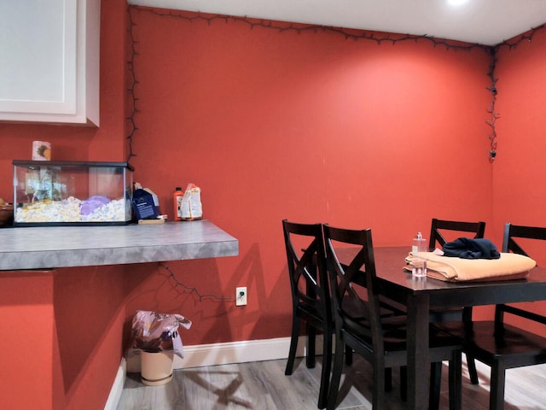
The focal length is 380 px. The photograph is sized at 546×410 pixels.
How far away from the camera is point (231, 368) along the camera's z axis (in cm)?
237

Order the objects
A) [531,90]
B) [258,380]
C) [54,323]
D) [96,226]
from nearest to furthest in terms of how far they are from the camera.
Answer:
[54,323] < [96,226] < [258,380] < [531,90]

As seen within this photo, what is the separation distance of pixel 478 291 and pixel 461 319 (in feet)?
2.59

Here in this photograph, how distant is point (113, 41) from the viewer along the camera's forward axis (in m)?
2.11

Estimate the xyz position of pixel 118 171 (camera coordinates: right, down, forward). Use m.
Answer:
(-0.81, -0.18, 1.97)

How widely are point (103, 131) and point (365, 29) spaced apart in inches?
73.9

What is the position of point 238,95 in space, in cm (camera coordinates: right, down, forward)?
(-23, -72, 247)

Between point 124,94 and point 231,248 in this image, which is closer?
point 231,248

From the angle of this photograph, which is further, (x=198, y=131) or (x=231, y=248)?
(x=198, y=131)

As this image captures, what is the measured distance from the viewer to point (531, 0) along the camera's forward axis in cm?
225

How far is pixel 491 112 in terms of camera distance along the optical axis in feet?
9.61

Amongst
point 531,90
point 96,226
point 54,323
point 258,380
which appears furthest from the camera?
point 531,90

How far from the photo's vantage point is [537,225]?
2.59 m

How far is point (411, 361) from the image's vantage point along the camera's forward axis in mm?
1424

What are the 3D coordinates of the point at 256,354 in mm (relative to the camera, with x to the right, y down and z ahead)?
(-109, 984, 2475)

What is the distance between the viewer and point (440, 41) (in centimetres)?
281

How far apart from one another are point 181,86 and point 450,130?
6.53ft

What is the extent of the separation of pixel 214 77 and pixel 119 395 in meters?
1.94

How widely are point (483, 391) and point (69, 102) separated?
2.61 metres

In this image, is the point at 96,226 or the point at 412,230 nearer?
the point at 96,226

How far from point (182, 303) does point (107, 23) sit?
1690 millimetres

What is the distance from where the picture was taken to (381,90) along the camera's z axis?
271 cm

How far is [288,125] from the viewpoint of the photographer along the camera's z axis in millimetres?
2545
